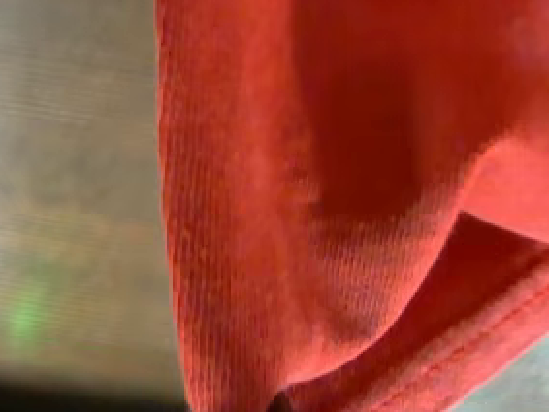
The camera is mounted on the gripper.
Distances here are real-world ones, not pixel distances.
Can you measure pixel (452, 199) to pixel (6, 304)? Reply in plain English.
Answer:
My estimate is 4.9 inches.
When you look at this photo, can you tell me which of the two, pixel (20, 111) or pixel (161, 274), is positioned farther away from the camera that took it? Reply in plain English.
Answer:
I think pixel (161, 274).
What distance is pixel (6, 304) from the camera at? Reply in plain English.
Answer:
Maybe 6.9 inches.
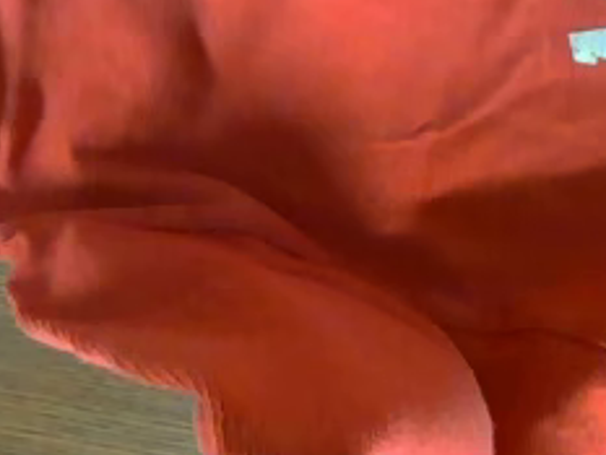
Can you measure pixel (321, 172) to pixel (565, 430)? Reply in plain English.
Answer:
My estimate is 3.4 inches.
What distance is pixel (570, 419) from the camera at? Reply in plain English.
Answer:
Maybe 8.1 inches.
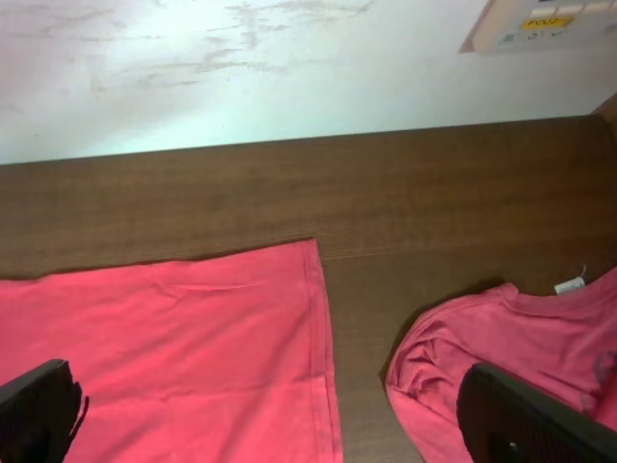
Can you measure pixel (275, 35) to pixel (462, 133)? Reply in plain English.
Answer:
My estimate is 10.9 inches.
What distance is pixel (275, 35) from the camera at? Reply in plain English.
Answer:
Maybe 13.2 inches.
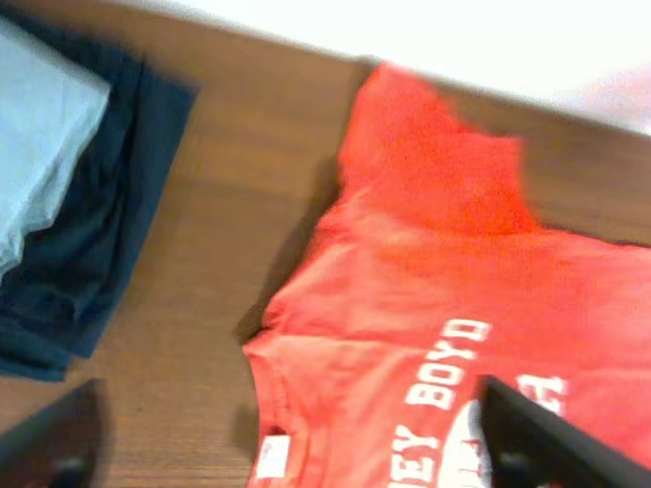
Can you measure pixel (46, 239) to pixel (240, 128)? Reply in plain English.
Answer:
My estimate is 7.3 inches.
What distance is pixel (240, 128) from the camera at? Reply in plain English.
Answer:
Maybe 15.6 inches.
